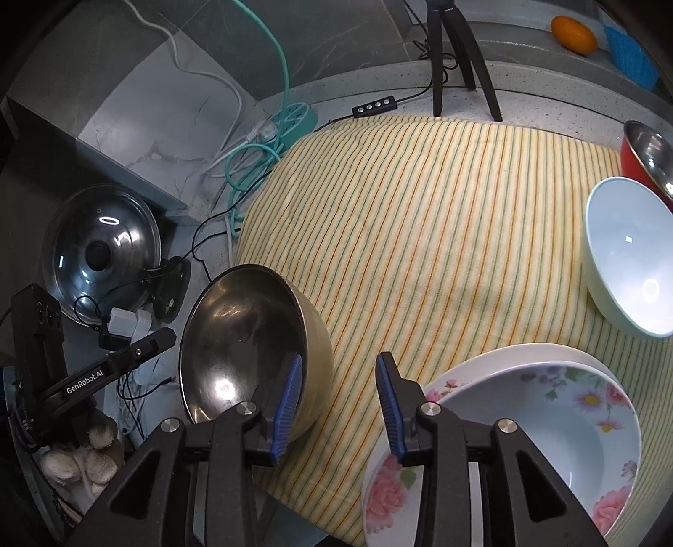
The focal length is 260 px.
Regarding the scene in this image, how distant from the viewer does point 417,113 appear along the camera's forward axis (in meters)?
0.290

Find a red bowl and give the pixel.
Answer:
(643, 155)

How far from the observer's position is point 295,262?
256 mm

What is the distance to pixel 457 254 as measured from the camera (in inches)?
7.25

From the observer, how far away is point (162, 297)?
0.424m

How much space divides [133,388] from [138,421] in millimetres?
77

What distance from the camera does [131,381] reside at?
1.315 ft

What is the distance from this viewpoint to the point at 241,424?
0.068 meters

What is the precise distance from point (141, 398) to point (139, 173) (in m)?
0.448

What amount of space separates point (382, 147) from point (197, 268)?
35.6 cm

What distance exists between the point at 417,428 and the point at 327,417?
142 mm

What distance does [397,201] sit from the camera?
0.223m

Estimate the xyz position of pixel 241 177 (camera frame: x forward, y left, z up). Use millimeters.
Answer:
(433, 181, 216)

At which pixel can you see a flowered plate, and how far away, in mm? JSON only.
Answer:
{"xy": [390, 496], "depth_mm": 116}

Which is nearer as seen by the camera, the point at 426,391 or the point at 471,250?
the point at 426,391

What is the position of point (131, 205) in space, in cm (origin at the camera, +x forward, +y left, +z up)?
(41.5, 45.5, 19.0)

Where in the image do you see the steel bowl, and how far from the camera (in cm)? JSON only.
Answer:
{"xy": [244, 328], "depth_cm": 20.8}

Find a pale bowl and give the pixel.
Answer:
[626, 256]

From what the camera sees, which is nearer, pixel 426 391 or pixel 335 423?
pixel 426 391

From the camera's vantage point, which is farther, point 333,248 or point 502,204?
point 333,248

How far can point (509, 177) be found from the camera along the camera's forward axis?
178 millimetres

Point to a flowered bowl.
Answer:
(547,428)
